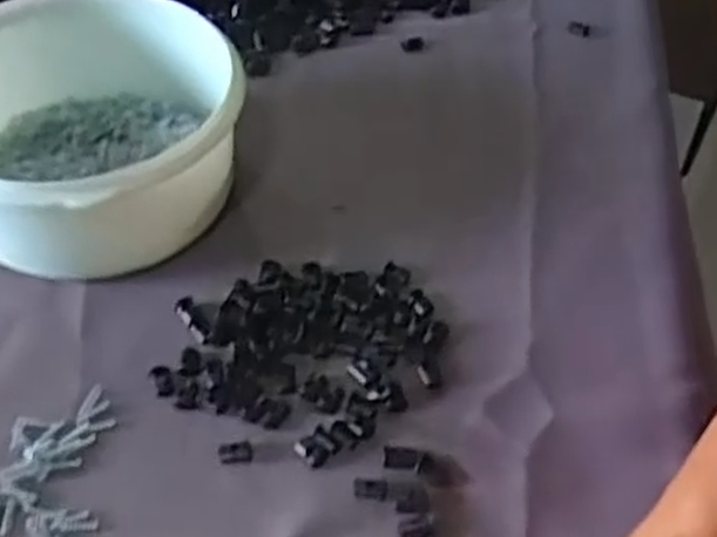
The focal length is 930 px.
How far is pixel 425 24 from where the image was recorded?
623 millimetres

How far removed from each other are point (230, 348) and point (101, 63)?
0.198 m

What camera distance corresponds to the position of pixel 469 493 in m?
0.399

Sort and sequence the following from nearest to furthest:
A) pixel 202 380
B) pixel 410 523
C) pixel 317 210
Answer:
pixel 410 523 < pixel 202 380 < pixel 317 210

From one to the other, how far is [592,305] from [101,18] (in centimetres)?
30.6

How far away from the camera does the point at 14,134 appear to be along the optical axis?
21.21 inches

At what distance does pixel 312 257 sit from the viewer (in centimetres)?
48.5

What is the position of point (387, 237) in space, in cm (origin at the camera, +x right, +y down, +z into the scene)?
(1.6, -1.7, 49.5)

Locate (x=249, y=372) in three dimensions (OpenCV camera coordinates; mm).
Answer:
(-50, 48, 434)

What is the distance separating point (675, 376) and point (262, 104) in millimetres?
290

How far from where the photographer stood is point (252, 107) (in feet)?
1.852

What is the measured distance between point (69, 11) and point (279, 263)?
182 mm

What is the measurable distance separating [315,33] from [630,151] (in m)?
0.218

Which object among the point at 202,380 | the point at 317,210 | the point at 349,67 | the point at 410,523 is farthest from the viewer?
the point at 349,67

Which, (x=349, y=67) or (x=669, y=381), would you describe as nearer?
(x=669, y=381)

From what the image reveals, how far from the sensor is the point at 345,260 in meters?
0.484

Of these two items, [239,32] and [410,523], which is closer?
[410,523]

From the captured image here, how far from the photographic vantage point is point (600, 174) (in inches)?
20.88

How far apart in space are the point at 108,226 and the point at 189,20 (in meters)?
0.135

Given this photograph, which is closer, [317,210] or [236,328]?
[236,328]

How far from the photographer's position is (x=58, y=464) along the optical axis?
1.321 feet

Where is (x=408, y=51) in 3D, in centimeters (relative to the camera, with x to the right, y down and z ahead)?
(3.3, -14.3, 60.6)

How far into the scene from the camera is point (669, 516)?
33.8cm
